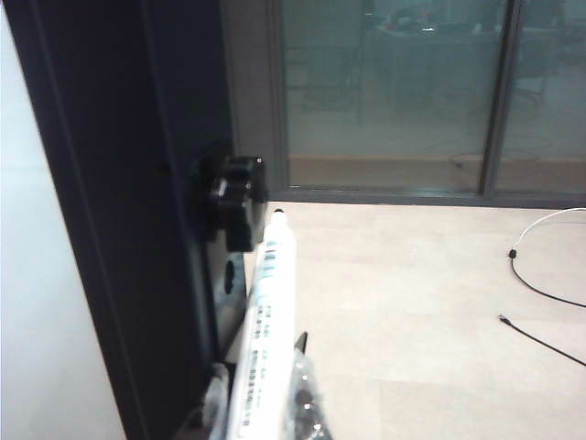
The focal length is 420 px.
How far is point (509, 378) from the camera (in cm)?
114.9
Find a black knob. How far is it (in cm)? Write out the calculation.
Position in the image: (239, 188)
Edges: (238, 157), (238, 250)
Size in pixels = 250 - 157 = 93 px
Physical size ≈ 2.1 cm
Depth = focal length * physical size / size in pixels = 420 * 2.1 / 93 = 9.5 cm
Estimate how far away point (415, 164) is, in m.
1.767
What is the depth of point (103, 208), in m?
0.083
